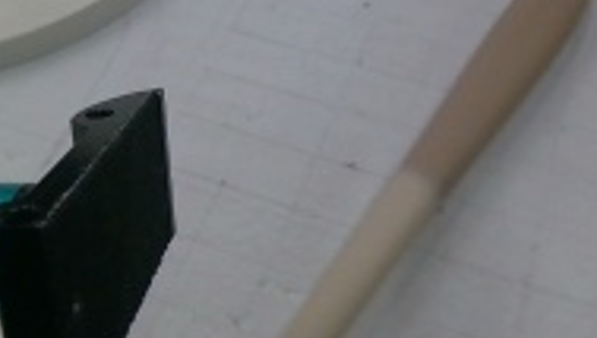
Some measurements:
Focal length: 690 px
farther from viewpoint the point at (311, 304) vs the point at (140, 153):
point at (311, 304)
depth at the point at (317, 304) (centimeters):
19.4
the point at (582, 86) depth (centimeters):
22.9
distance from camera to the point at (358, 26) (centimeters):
24.5
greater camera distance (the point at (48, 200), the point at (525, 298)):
point at (525, 298)
